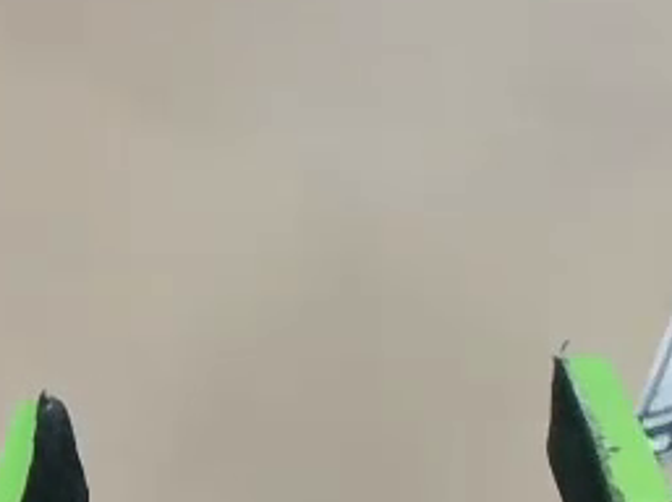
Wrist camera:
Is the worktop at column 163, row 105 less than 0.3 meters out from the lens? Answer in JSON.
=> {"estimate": false}
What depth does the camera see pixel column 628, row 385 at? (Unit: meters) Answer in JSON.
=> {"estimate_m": 0.473}
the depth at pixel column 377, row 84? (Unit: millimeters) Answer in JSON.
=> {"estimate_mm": 464}
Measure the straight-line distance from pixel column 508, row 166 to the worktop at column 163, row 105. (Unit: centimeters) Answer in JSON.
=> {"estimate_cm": 17.6}
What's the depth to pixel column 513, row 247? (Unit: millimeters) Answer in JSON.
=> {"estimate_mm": 469}
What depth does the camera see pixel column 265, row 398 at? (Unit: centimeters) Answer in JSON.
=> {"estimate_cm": 47.5}
